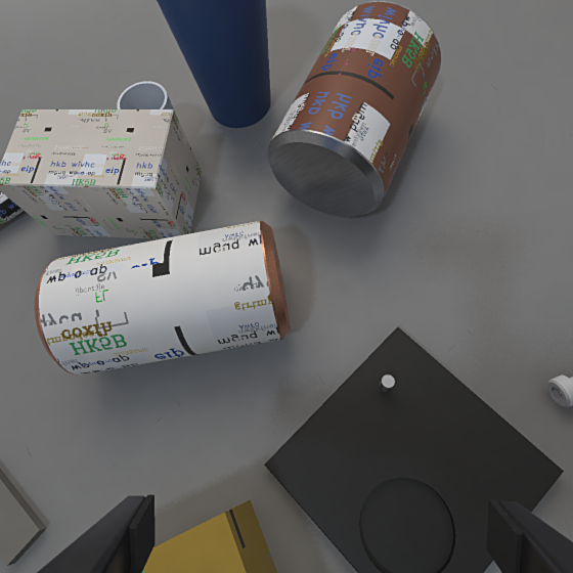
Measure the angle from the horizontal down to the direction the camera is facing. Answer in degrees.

~68°

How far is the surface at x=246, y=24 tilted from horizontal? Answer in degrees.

~85°

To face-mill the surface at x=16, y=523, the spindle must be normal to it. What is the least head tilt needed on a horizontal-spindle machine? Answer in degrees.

~90°

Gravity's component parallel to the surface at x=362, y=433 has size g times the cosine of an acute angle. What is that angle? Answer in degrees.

~90°

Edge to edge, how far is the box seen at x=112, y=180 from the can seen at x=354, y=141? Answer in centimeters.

~5.5 cm

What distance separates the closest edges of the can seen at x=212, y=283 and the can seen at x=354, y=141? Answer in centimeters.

~3.8 cm

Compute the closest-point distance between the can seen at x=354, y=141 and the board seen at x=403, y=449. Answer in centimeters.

~7.1 cm

